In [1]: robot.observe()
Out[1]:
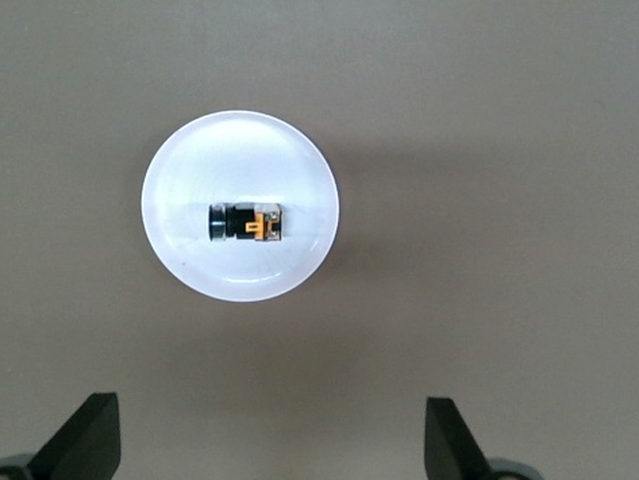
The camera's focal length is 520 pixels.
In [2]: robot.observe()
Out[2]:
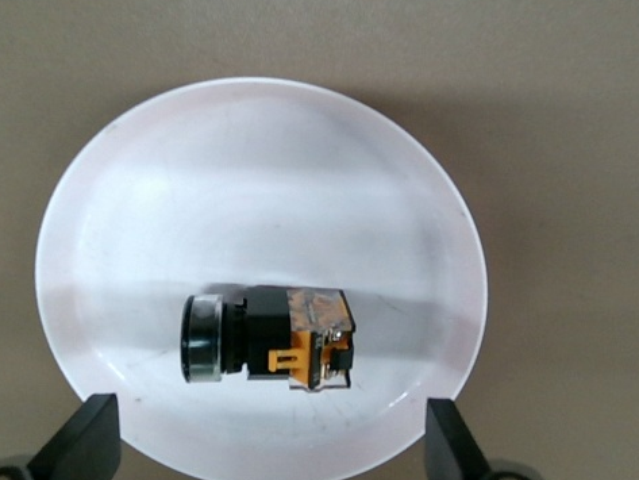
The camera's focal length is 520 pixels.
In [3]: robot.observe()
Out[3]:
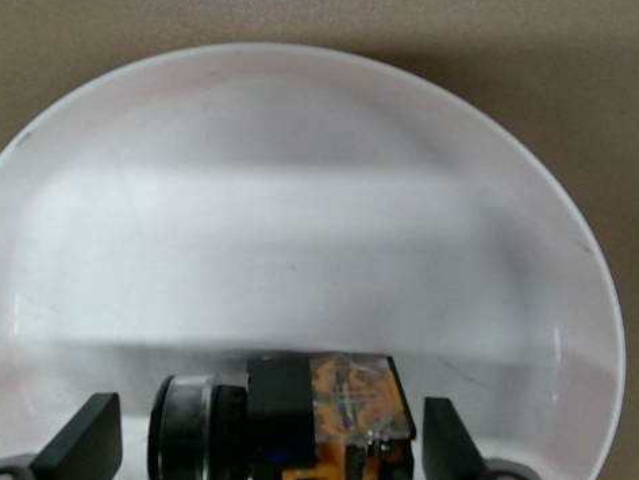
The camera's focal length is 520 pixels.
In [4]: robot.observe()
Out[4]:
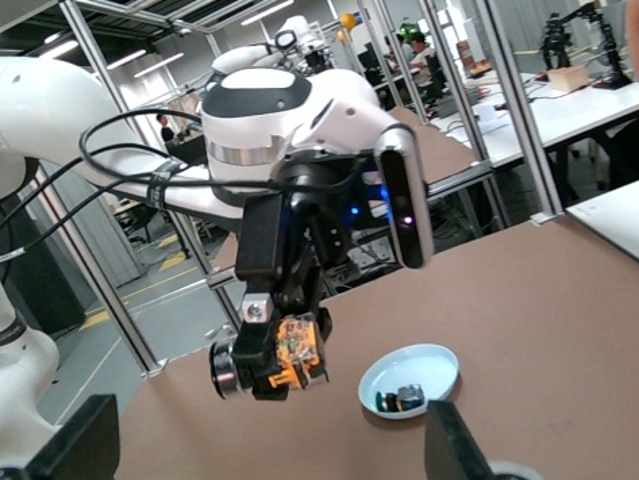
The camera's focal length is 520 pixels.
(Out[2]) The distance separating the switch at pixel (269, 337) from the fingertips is four centimetres.
